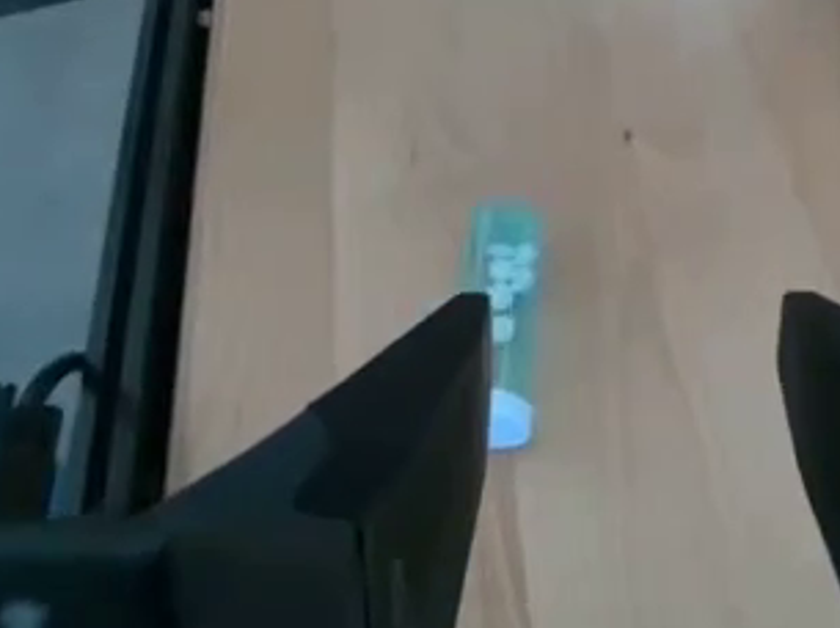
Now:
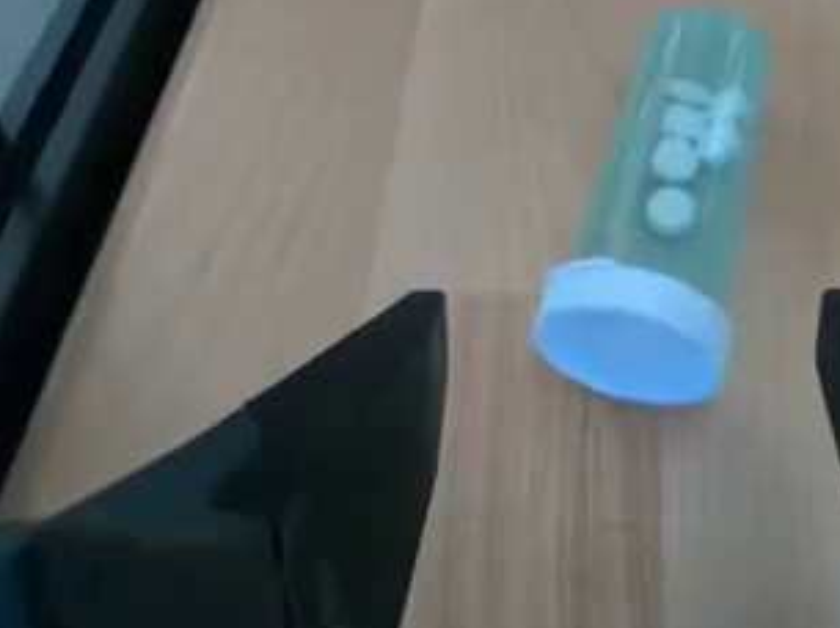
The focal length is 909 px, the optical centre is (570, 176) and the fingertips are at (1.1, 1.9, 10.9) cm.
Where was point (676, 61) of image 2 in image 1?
[489, 234]
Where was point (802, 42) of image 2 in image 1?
[573, 193]
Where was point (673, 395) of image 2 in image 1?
[509, 441]
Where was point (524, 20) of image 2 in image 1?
[402, 208]
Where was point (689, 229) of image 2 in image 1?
[511, 339]
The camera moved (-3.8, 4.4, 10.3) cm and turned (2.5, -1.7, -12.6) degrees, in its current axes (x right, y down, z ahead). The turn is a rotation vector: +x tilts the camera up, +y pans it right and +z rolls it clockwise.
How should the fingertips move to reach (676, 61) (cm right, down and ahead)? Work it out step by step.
Same point in image 1: (489, 234)
Lens distortion: small
With the camera's turn undone = (489, 234) rotated by (-2.5, 1.7, 12.6) degrees = (501, 257)
Disparity in y = 257 - 61 = 196 px
Pixels from centre = 257 - 176 = 81 px
Depth = (focal length * move down - pixels from centre * move ahead) / disparity = (909 * 4.4 - 81 * 10.3) / 196 = (3999.6 - 834.3) / 196 = 3165.3 / 196 = 16.1 cm
Right of the camera = (x - centre x) * depth / focal length = (676 - 570) * 16.1 / 909 = 1.9 cm
Down from the camera = (y - centre y) * depth / focal length = (61 - 176) * 16.1 / 909 = -2.0 cm
From the fingertips = (right, down, depth) - fingertips = (1.9, -2.0, 16.1) - (1.1, 1.9, 10.9) = (0.8, -3.9, 5.2) cm
Between the fingers? no
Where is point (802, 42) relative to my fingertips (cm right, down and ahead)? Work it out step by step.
Same point in image 1: (573, 193)
Lens distortion: small
With the camera's turn undone = (573, 193) rotated by (-2.5, 1.7, 12.6) degrees = (592, 236)
Disparity in x = 592 - 802 = -210 px
Pixels from centre = 592 - 570 = 22 px
Depth = (focal length * move right - pixels from centre * move ahead) / disparity = (909 * (-3.8) - 22 * 10.3) / (-210) = (-3454.2 - 226.6) / (-210) = -3680.8 / (-210) = 17.5 cm
Right of the camera = (x - centre x) * depth / focal length = (802 - 570) * 17.5 / 909 = 4.5 cm
Down from the camera = (y - centre y) * depth / focal length = (42 - 176) * 17.5 / 909 = -2.6 cm
From the fingertips = (right, down, depth) - fingertips = (4.5, -2.6, 17.5) - (1.1, 1.9, 10.9) = (3.4, -4.5, 6.6) cm
Between the fingers? no
